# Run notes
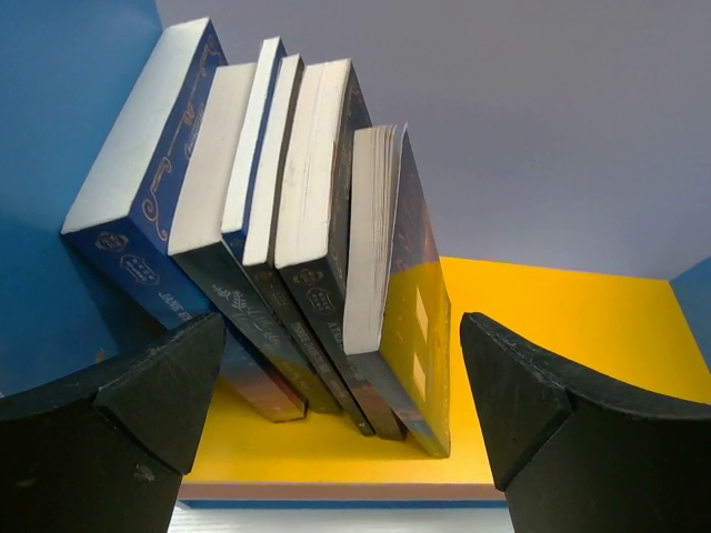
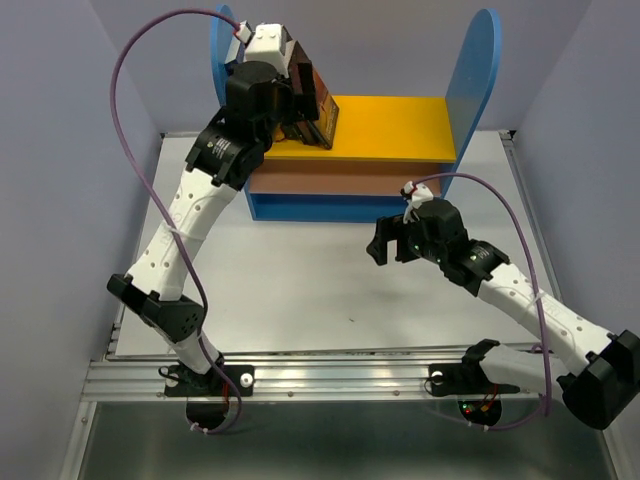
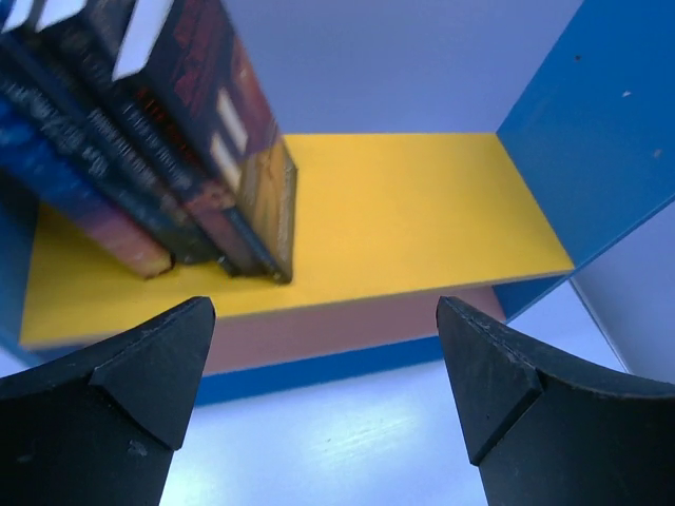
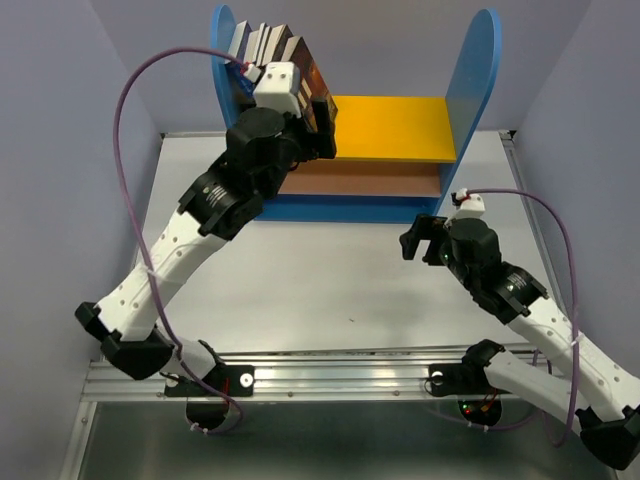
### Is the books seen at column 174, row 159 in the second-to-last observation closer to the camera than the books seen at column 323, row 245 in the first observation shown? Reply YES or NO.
NO

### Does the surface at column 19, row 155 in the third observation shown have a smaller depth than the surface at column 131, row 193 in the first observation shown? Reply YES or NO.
NO

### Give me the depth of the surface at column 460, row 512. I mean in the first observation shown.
55.8 centimetres

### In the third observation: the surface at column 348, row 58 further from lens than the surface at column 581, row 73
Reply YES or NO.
YES

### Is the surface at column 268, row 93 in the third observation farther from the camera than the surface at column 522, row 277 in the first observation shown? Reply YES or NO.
YES

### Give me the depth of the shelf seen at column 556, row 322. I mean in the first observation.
40.4 centimetres

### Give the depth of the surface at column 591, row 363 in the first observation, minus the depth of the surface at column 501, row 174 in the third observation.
-8.2 centimetres

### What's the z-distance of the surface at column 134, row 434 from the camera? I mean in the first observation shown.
9.2 centimetres

